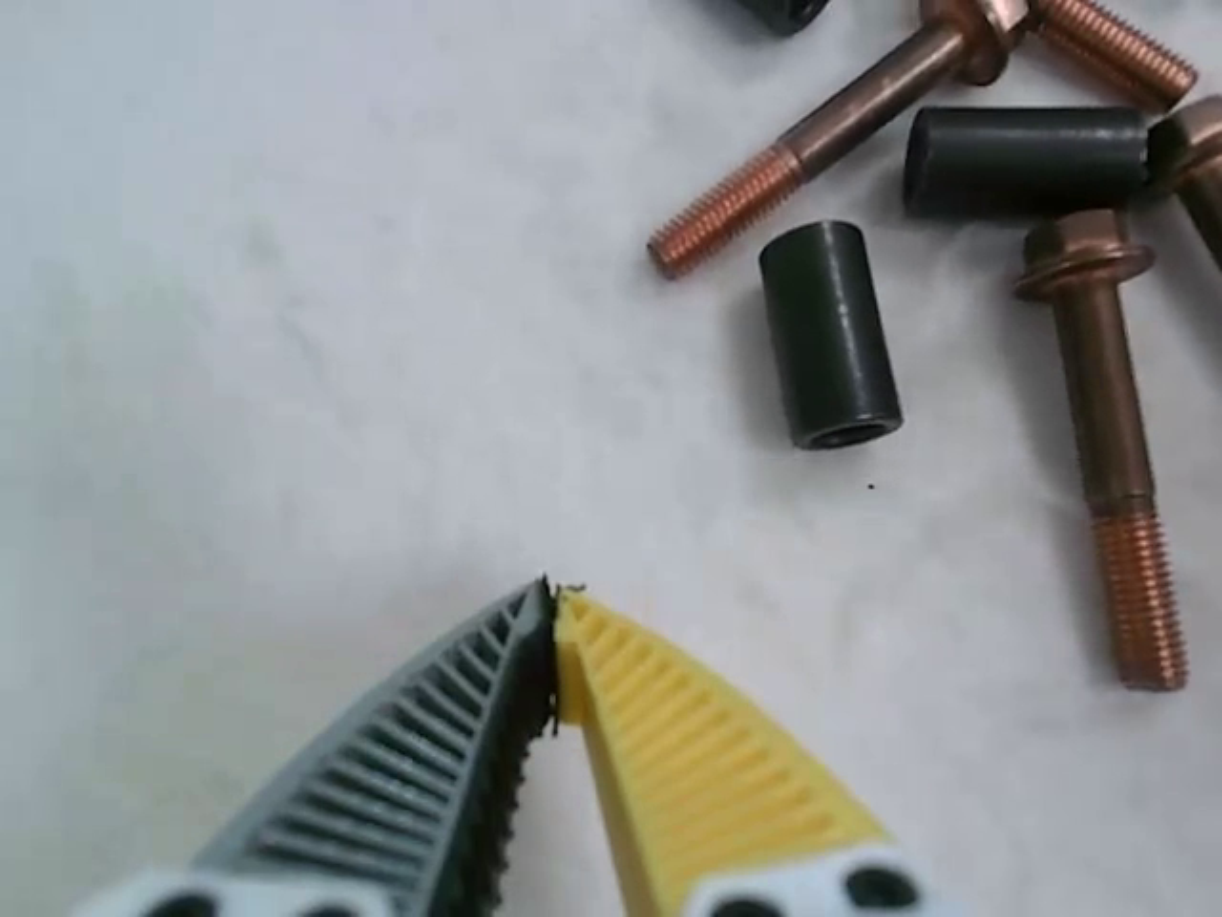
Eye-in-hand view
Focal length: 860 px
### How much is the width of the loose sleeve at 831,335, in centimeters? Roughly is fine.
2 centimeters

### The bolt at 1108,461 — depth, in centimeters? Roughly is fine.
14 centimeters

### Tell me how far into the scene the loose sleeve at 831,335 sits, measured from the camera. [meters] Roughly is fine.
0.14 meters

